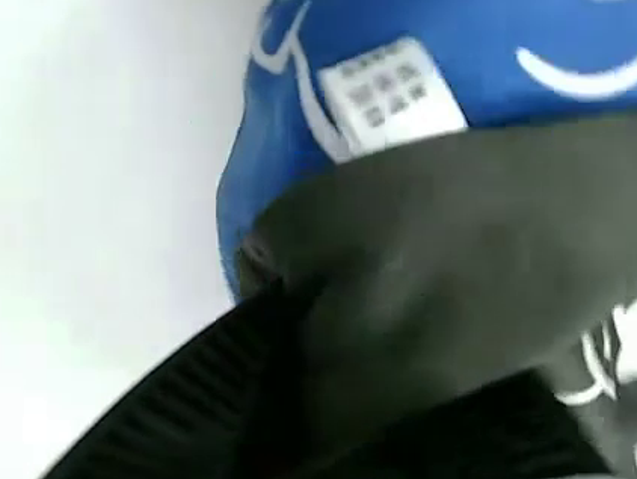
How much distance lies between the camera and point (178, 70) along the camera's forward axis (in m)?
0.251

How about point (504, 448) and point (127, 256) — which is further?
point (127, 256)

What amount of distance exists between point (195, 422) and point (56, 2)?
0.685 feet

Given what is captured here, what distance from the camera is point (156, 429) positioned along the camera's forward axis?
0.307 ft

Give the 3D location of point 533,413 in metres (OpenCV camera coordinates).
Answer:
(0.031, 0.025, 0.099)

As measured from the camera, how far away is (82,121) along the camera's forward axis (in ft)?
0.834

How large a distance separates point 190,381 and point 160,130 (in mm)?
165

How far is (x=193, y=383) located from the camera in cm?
10.2

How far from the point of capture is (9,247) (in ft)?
0.843

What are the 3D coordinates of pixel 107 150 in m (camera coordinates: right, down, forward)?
(-0.077, -0.033, 0.254)

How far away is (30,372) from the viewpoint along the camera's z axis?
10.13 inches

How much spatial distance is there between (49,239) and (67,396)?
0.057 meters

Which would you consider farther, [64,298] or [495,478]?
[64,298]

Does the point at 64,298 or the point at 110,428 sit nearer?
the point at 110,428

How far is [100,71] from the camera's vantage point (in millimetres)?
253

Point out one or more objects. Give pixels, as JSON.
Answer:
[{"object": "blue shirt", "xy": [482, 3]}, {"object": "dark shirt", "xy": [527, 230]}]

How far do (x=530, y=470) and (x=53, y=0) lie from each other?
237 mm

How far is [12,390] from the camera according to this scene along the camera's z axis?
0.258m
